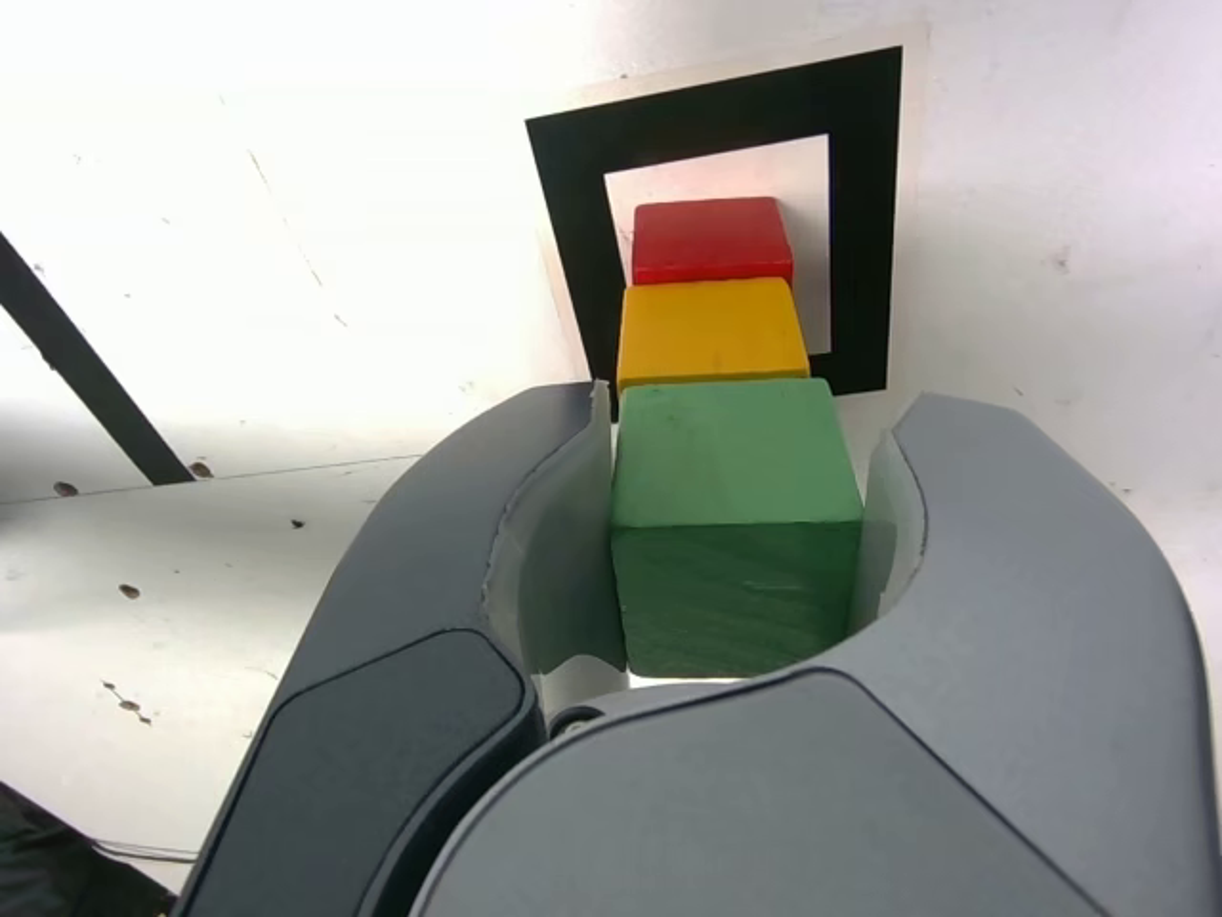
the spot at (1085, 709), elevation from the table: 18 cm
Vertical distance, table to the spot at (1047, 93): 0 cm
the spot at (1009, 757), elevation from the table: 18 cm
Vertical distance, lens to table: 21 cm
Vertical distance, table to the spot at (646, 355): 8 cm
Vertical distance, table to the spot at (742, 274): 4 cm
